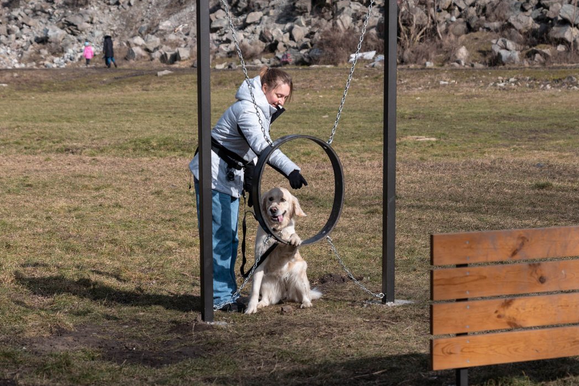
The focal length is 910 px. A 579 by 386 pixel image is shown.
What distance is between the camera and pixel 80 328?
632cm

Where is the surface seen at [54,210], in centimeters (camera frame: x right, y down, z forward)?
(-284, 22, 1103)

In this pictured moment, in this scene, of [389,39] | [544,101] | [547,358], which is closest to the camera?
[547,358]

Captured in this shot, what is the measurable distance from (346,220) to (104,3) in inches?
2138

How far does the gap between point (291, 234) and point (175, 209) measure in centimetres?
476

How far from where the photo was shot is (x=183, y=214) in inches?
424

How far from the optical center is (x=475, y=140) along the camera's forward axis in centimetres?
1759

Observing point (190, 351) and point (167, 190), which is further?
point (167, 190)

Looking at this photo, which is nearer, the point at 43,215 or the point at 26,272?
the point at 26,272

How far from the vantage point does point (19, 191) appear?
1248 centimetres

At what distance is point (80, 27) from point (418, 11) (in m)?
24.8

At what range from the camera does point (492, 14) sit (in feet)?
139

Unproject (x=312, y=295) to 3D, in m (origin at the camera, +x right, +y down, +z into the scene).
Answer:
(0.18, 0.79, 7.00)

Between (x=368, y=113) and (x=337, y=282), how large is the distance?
16132mm

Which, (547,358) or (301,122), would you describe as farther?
(301,122)

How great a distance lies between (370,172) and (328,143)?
23.5ft

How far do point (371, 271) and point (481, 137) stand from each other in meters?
10.7

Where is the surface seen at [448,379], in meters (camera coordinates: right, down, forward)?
(0.87, 1.02, 4.93)

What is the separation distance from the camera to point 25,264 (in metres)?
8.23

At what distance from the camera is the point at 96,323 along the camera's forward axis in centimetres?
647

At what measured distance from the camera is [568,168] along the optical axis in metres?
13.7

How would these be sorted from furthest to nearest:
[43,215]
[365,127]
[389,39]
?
1. [365,127]
2. [43,215]
3. [389,39]

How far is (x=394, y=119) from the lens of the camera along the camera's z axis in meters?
7.02
